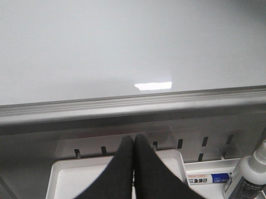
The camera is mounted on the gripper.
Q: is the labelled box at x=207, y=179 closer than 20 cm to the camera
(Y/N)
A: N
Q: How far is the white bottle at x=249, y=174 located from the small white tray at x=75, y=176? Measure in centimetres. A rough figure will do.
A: Approximately 25 cm
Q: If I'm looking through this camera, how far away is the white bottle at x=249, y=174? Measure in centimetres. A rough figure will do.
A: Approximately 26 cm
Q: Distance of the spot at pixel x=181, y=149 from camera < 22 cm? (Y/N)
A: N
